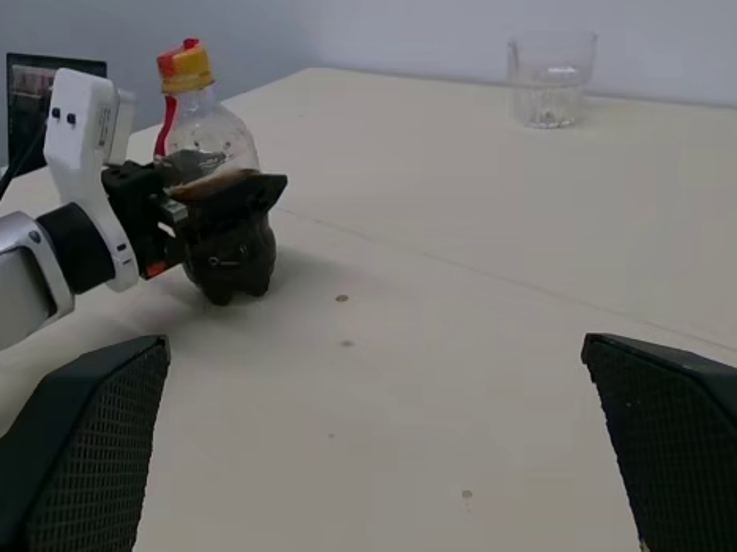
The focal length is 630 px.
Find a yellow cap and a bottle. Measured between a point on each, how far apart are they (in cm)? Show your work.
Yellow cap: at (187, 70), depth ~ 34.8 cm
Bottle: at (204, 141), depth ~ 36.7 cm
Offset across the image ~ 3.5 cm
Depth offset = 36.7 - 34.8 = 1.9 cm
Straight-line distance = sqrt(offset across the image**2 + depth offset**2) = sqrt(3.5**2 + 1.9**2) = 4.0 cm
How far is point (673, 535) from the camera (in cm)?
8.0
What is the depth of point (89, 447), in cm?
7.1
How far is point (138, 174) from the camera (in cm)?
34.7
